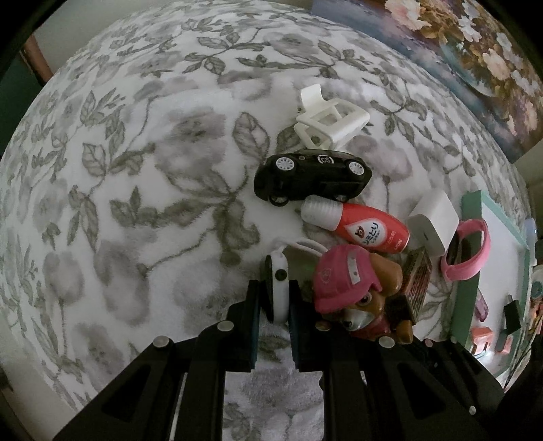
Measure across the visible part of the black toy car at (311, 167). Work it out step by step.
True size ≈ 2.7 cm
Opposite edges: (310, 149), (313, 194)
Apparent size = sqrt((313 - 310)^2 + (194 - 149)^2) = 45 px
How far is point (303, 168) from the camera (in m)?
0.108
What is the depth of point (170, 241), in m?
0.123
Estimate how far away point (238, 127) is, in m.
0.142
